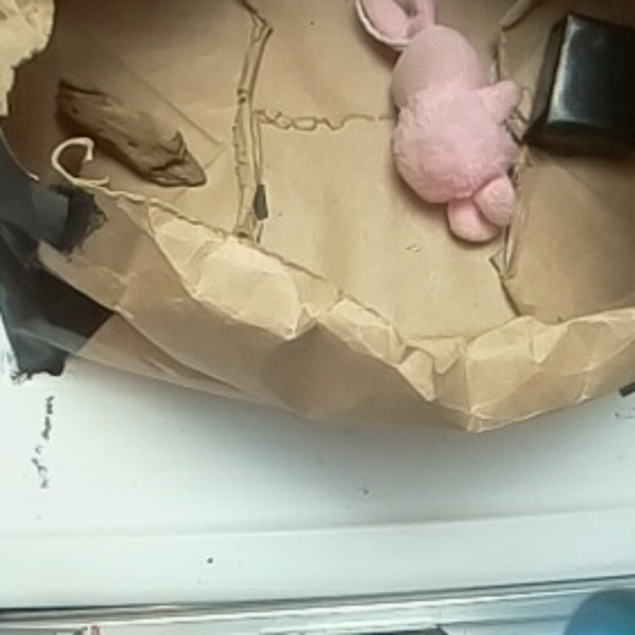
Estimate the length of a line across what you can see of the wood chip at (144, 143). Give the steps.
Actual size ≈ 6.6 cm
Endpoints: (60, 87), (204, 183)
Size in pixels = sqrt((204 - 60)^2 + (183 - 87)^2) = 173 px
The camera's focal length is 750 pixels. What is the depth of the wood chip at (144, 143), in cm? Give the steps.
Distance from the camera = focal length * actual size / size in pixels = 750 * 6.6 / 173 = 28.6 cm
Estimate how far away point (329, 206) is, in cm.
29.6
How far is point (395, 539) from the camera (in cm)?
28.6
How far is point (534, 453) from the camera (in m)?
0.287
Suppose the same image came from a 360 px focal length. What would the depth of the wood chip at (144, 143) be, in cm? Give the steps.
Distance from the camera = focal length * actual size / size in pixels = 360 * 6.6 / 173 = 13.7 cm
